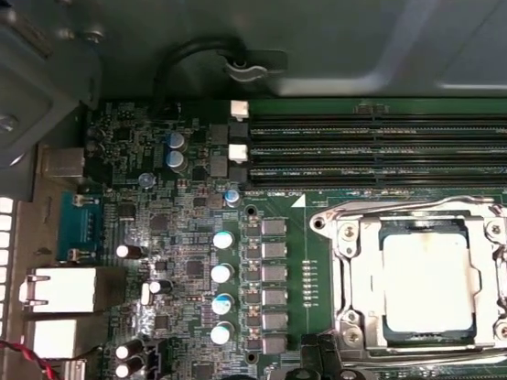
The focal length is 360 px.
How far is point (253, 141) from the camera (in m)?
0.172
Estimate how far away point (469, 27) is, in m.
0.133
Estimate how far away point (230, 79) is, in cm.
16.6
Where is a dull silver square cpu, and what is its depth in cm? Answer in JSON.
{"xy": [427, 279], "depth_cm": 16.1}
